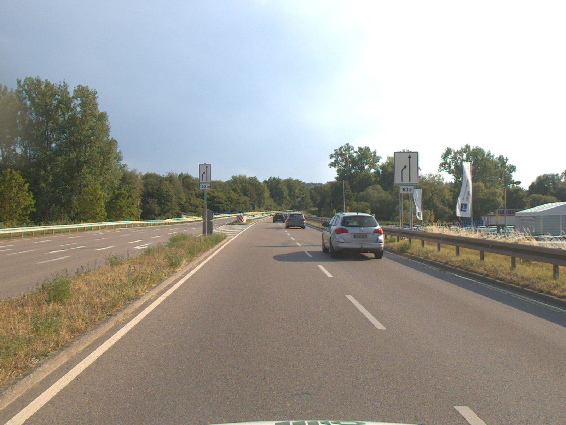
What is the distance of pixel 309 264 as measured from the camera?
16.9 metres

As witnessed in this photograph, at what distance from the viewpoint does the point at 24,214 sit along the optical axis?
236 ft

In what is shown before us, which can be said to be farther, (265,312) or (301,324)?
(265,312)

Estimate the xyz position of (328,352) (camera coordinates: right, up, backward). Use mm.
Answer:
(499, -1473, -6333)

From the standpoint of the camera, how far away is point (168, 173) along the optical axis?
2866 centimetres

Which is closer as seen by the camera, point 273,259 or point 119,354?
point 119,354

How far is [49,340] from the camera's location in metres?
6.07

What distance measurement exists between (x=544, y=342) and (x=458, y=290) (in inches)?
180

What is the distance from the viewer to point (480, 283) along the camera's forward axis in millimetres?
12527

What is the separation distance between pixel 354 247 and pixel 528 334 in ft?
34.8

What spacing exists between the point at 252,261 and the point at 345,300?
7.83 m

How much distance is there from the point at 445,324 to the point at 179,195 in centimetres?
2210

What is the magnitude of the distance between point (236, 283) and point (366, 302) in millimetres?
3493

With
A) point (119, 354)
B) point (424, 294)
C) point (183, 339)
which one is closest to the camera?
point (119, 354)

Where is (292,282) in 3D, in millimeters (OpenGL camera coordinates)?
(213, -1447, -12509)

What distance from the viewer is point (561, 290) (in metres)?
10.2

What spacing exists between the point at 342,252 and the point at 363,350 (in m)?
12.3

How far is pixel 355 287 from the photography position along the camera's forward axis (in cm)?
1174

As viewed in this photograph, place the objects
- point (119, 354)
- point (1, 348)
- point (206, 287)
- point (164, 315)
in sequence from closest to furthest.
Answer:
point (1, 348), point (119, 354), point (164, 315), point (206, 287)

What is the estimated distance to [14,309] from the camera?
775 centimetres

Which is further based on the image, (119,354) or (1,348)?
(119,354)

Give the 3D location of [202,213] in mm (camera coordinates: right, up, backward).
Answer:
(-4160, -41, -29741)

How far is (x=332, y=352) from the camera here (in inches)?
252
